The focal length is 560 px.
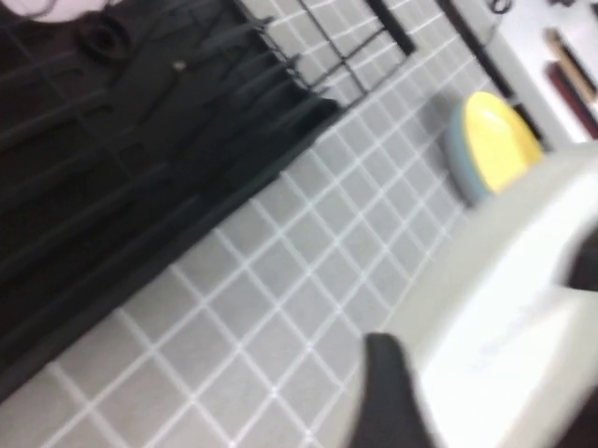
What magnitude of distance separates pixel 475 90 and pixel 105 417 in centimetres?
65.3

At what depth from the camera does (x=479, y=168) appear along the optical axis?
0.657 meters

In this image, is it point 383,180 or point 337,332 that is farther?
point 383,180

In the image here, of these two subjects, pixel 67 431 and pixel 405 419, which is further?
pixel 67 431

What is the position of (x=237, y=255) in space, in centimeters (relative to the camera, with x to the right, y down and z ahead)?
(-4.1, 1.7, 39.8)

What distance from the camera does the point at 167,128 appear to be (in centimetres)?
38.5

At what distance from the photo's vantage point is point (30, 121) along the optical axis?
12.66 inches

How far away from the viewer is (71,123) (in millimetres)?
342

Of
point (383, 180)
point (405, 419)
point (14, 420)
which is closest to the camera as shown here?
point (405, 419)

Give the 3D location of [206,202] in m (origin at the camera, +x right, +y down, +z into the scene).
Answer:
(-0.060, -0.020, 0.377)

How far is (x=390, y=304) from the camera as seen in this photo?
18.93 inches

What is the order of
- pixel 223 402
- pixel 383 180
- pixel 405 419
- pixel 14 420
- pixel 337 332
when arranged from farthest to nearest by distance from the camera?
pixel 383 180, pixel 337 332, pixel 223 402, pixel 14 420, pixel 405 419

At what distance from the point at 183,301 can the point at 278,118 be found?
0.179 metres

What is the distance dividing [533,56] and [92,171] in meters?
0.761

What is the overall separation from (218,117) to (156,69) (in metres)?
0.053

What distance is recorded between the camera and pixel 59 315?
29.3 centimetres

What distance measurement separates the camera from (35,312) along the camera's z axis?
28.6cm

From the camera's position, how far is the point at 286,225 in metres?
0.441

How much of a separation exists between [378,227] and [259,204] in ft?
0.438

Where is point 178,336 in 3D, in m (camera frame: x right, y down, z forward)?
(-0.071, 0.064, 0.344)

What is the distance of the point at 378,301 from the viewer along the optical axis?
473 millimetres

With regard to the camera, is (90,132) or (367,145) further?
(367,145)

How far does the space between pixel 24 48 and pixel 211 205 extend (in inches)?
5.73
